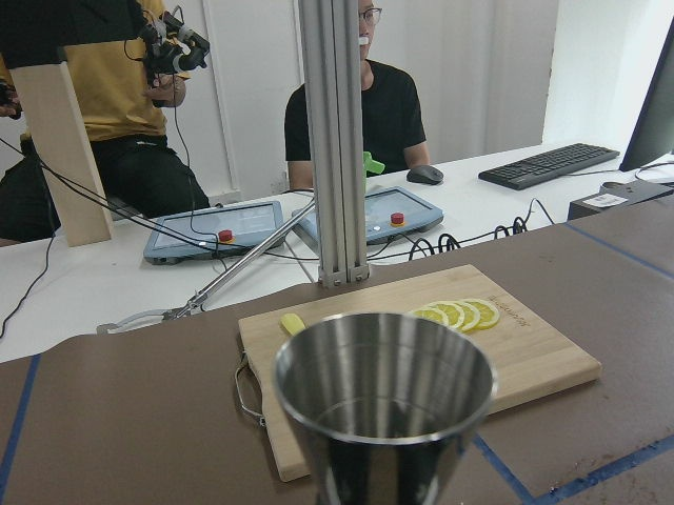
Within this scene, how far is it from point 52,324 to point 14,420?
38.9 centimetres

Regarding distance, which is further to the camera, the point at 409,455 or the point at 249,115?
the point at 249,115

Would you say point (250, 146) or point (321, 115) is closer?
point (321, 115)

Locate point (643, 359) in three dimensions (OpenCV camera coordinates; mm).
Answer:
(323, 110, 514)

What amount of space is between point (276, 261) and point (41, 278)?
484 mm

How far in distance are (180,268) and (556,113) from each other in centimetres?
198.8

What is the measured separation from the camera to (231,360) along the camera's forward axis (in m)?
0.558

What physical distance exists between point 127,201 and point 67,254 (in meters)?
0.384

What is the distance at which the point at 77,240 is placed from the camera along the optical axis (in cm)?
113.5

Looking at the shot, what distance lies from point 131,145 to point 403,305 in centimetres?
119.3

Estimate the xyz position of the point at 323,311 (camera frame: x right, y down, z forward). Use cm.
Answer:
(-1.7, 7.0, 60.1)

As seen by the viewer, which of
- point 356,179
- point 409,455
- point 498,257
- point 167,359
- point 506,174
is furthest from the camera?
point 506,174

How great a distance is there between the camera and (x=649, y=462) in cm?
40.1

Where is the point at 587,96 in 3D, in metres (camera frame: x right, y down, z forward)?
(1.181, -0.753, 2.313)

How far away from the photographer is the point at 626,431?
16.98 inches

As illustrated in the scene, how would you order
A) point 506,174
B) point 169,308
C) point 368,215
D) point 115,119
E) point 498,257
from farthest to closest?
point 115,119
point 506,174
point 368,215
point 169,308
point 498,257

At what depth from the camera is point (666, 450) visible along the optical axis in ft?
1.346

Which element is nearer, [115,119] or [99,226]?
[99,226]

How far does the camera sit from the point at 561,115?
230.1 cm

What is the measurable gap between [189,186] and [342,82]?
3.019 ft

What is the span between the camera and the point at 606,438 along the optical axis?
0.427 m

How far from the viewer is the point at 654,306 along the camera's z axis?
23.52 inches

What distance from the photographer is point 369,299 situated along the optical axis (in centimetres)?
62.1
